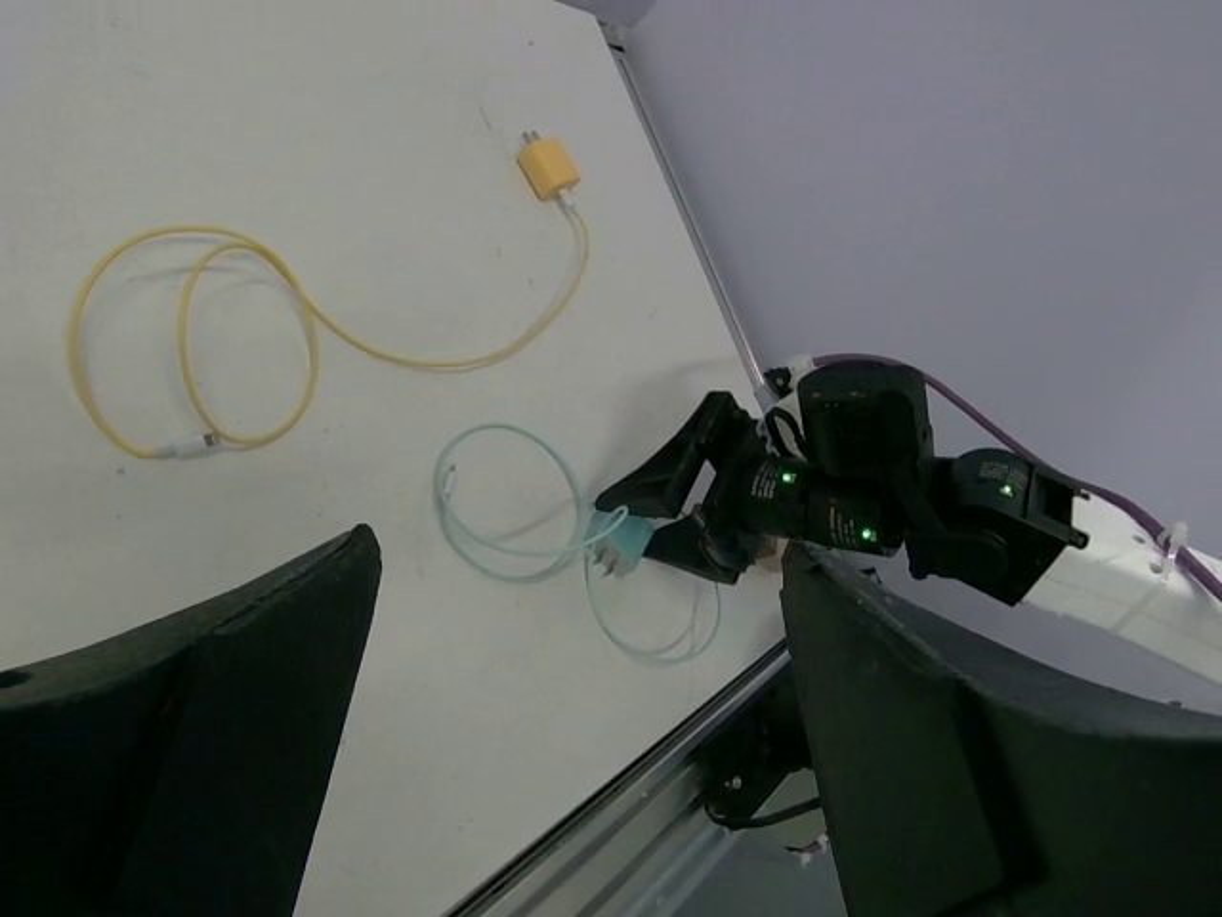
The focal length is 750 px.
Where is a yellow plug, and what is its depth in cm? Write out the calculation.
Location: (548, 170)
Edges: (526, 174), (567, 149)
Apparent span = sqrt((567 - 526)^2 + (174 - 149)^2) = 48 px
Physical span: about 4.4 cm
Distance = focal length * physical span / apparent span = 750 * 4.4 / 48 = 68.8 cm
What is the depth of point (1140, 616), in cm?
40.3
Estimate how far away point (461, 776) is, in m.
0.44
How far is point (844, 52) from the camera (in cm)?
75.1
